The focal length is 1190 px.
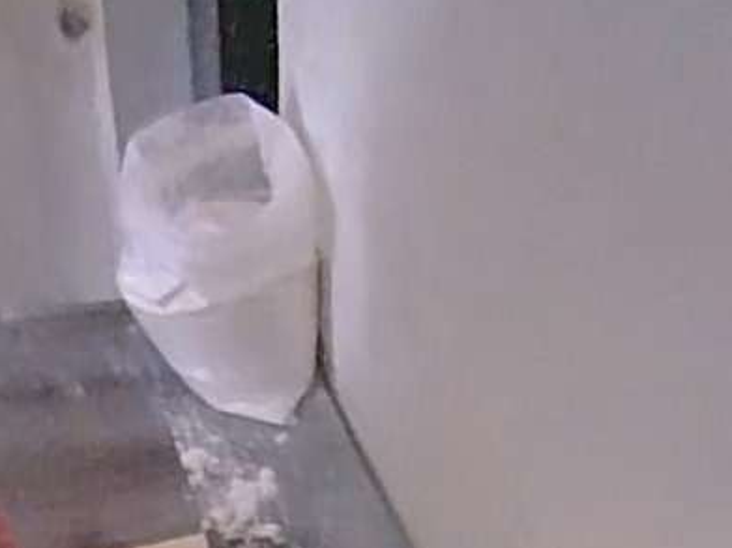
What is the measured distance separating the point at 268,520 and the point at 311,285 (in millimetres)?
129

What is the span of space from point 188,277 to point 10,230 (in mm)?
997

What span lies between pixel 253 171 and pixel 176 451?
0.164 m

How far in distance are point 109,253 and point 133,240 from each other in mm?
857

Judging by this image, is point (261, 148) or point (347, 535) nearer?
point (347, 535)

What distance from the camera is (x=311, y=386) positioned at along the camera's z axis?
69.4 centimetres

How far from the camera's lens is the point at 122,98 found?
1371mm

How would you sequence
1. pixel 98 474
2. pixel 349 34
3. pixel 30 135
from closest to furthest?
pixel 98 474 < pixel 349 34 < pixel 30 135

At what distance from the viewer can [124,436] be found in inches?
26.10

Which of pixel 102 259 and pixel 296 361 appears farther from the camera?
pixel 102 259

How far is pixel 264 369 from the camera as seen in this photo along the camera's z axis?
26.60 inches

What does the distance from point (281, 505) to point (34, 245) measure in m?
1.026

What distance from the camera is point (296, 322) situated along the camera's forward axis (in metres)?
0.658

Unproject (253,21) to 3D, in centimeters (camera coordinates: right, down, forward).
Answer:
(-9.9, -22.2, 104.3)

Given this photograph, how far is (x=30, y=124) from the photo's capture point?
4.788ft

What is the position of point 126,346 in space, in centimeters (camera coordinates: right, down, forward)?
(-14.5, 4.4, 71.9)

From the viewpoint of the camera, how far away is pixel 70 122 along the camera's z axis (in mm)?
1432

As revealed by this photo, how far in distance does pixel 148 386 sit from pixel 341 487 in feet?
0.478

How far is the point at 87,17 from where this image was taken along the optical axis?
1319 mm

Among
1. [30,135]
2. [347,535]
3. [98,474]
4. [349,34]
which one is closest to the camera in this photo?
[347,535]

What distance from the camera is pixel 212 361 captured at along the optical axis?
667 mm

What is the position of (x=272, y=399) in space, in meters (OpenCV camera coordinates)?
(-0.054, 0.072, 0.686)

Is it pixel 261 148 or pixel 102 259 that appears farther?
pixel 102 259
